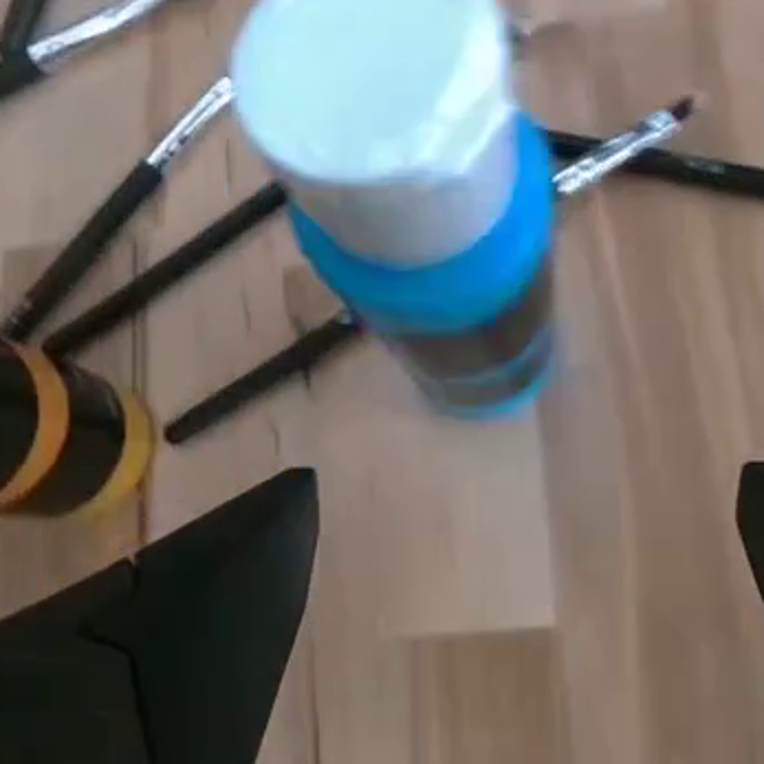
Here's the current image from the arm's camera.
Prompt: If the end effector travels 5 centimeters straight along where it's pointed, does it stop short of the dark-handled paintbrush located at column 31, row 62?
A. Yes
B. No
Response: A. Yes

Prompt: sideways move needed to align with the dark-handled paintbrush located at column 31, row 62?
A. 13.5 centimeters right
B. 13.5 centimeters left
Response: B. 13.5 centimeters left

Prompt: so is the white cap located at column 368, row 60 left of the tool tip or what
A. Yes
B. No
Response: A. Yes

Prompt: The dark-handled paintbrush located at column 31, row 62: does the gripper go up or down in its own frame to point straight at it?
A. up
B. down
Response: A. up

